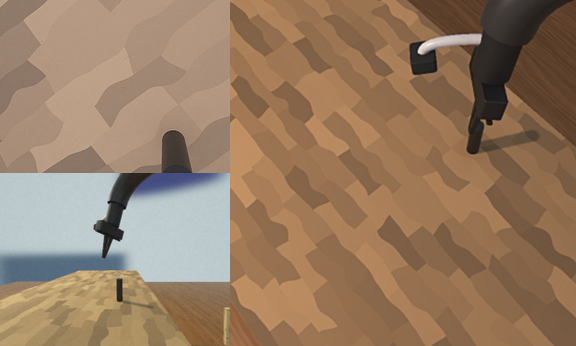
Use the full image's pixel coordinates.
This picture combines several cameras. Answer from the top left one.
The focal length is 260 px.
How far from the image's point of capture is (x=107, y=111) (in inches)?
11.77

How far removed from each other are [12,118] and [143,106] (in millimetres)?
163

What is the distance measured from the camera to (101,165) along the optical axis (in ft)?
1.014

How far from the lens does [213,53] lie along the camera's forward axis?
27.0cm

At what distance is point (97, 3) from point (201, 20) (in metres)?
0.110

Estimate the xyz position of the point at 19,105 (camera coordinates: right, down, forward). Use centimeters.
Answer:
(-11.7, 2.3, 31.8)

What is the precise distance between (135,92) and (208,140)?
9.2 cm

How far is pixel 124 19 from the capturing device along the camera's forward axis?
11.08 inches

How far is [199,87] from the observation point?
0.909 feet

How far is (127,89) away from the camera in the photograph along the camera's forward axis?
0.955 ft

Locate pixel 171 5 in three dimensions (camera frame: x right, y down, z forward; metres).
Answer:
(0.057, -0.083, 0.271)

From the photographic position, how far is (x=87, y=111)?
0.303 m

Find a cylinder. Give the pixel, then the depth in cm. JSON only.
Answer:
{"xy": [176, 164], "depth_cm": 20.3}

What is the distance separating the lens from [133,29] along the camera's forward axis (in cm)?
28.1

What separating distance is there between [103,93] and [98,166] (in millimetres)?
87
